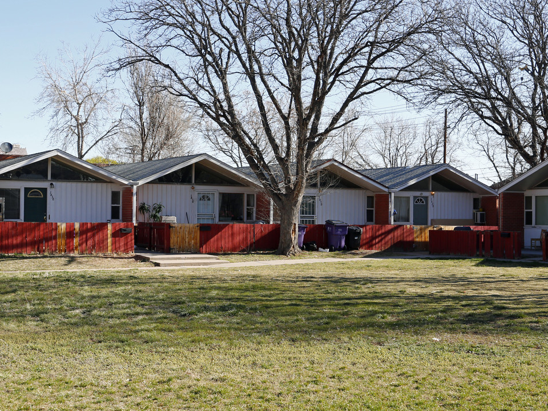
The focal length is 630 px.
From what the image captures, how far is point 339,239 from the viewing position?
25.9 metres

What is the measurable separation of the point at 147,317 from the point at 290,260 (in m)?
12.0

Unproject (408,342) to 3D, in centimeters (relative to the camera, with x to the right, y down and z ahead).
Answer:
(176, 180, 827)

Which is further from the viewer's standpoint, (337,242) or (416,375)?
(337,242)

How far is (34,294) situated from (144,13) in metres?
13.0

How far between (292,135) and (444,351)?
817 inches

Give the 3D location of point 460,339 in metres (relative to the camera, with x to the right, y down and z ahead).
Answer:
(2.50, 1.79, 8.47)

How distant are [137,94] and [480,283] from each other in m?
41.5

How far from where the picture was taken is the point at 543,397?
229 inches

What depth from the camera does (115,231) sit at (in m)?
21.0

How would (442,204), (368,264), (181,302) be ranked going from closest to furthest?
1. (181,302)
2. (368,264)
3. (442,204)

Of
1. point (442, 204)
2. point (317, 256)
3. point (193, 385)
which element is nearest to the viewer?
point (193, 385)

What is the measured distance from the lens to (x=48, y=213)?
79.2 feet

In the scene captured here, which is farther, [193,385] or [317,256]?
[317,256]

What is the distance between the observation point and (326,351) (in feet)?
25.7

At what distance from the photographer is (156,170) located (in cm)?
2569

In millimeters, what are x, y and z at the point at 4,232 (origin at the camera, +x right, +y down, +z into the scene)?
(-8247, 829, 19211)

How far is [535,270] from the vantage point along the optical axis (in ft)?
58.5

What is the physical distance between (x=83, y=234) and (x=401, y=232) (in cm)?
1337

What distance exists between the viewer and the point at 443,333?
8.90 m

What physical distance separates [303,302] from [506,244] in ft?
43.6

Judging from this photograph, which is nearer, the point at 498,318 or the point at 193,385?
the point at 193,385

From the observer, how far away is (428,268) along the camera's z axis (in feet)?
61.1
